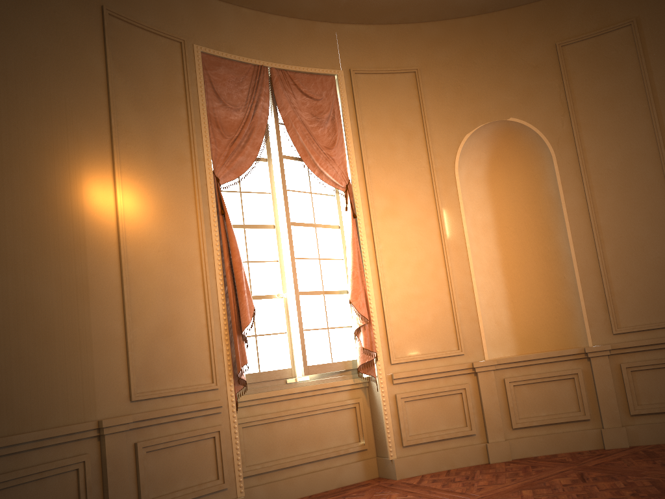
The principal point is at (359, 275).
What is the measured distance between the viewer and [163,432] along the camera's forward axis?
12.8 ft

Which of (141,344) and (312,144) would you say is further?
(312,144)

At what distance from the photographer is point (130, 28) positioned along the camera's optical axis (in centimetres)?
432

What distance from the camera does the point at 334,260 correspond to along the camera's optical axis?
5321 millimetres

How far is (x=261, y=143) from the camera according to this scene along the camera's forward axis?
4984 mm

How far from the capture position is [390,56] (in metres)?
5.64

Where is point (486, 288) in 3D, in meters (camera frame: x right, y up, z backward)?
(1.25, -0.13, -5.69)

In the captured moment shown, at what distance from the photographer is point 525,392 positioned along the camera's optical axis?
5209 millimetres

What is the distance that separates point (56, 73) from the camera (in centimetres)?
372

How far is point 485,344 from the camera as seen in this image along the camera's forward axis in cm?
527

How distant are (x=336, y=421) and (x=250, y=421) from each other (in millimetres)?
804

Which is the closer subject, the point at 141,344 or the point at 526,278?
the point at 141,344

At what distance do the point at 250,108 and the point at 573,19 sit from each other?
10.5 feet

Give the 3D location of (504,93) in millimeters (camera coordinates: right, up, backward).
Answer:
(1420, 1779, -5607)

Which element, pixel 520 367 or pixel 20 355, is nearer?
pixel 20 355

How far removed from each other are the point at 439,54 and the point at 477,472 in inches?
155

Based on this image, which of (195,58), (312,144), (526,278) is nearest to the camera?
(195,58)

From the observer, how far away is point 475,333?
5285 mm

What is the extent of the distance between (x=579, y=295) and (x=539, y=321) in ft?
1.85

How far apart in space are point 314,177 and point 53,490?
3.16m

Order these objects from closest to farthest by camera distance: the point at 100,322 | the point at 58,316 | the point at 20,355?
the point at 20,355 < the point at 58,316 < the point at 100,322

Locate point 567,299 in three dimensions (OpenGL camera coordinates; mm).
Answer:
(1984, -220, -5488)

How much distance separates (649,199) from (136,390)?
4499 millimetres
